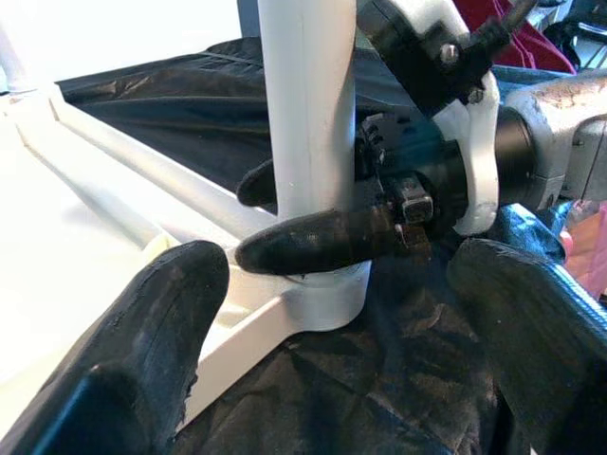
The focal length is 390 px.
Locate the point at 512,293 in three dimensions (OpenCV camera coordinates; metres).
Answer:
(0.040, 0.013, 0.076)

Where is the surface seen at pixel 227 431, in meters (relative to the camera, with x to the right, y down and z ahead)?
(-0.033, 0.086, 0.159)

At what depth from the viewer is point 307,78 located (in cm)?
13.9

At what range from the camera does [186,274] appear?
78 mm

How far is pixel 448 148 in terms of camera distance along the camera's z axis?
15.1cm

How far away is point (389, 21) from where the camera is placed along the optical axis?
12.8 centimetres

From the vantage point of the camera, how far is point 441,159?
5.94 inches

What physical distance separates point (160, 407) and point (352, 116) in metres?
0.124

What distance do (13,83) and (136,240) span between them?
275 mm

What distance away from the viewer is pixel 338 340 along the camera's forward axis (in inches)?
7.49

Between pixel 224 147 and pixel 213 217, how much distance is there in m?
0.147

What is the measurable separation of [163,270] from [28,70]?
42.3cm

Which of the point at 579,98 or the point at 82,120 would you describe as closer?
the point at 579,98

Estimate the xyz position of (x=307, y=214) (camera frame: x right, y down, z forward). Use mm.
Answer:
(0, -4, 164)

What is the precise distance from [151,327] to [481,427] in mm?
146

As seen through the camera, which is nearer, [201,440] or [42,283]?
[201,440]

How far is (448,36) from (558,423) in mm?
112

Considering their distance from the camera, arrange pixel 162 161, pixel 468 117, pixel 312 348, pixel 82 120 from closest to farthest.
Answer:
pixel 468 117 → pixel 312 348 → pixel 162 161 → pixel 82 120

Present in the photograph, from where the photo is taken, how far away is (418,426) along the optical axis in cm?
15.6

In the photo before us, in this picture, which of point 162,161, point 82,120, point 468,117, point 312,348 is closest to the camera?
point 468,117

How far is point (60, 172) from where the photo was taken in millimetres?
323

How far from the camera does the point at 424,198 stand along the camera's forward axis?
5.66 inches

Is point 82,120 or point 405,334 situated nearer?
point 405,334
